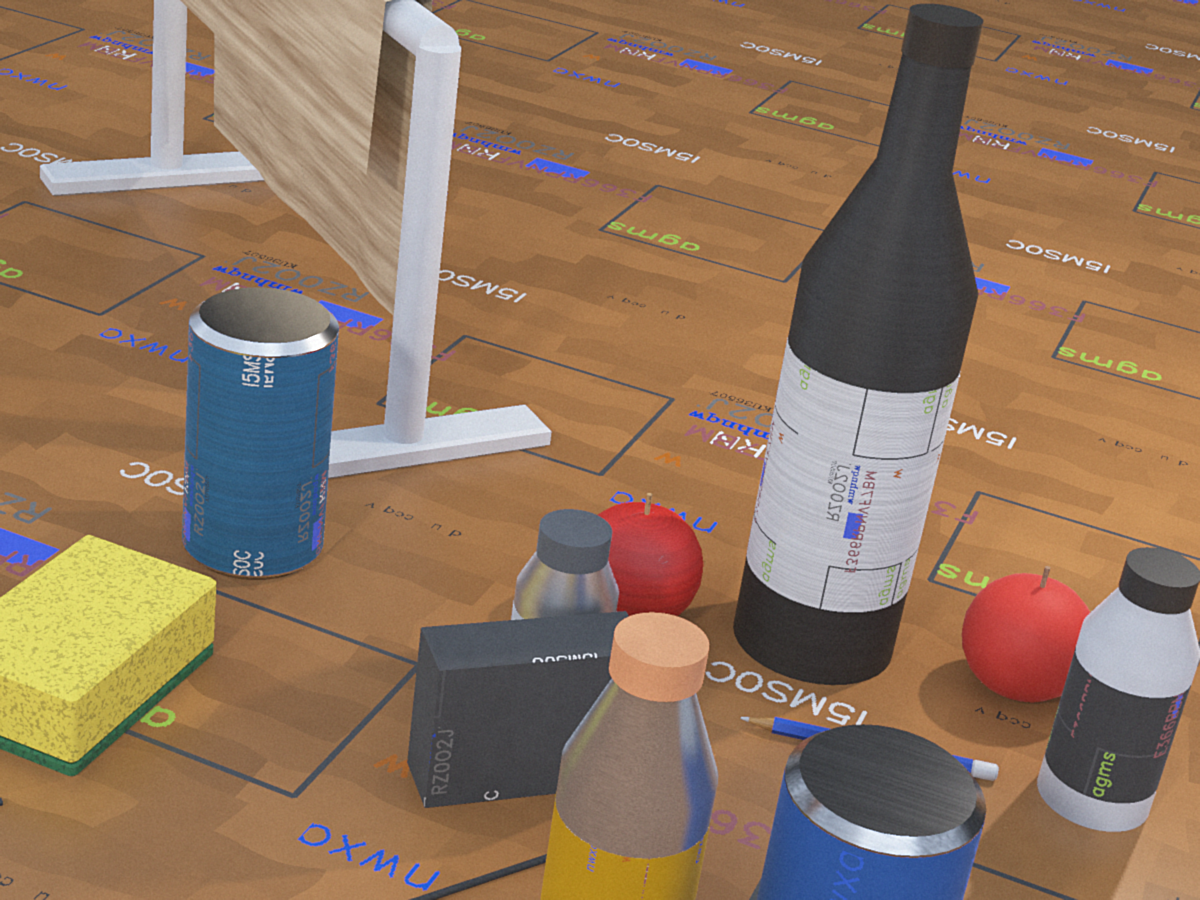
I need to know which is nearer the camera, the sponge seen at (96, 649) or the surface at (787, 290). sponge seen at (96, 649)
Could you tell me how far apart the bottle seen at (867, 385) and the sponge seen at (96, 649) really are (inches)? 13.1
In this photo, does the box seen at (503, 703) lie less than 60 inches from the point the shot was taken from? yes
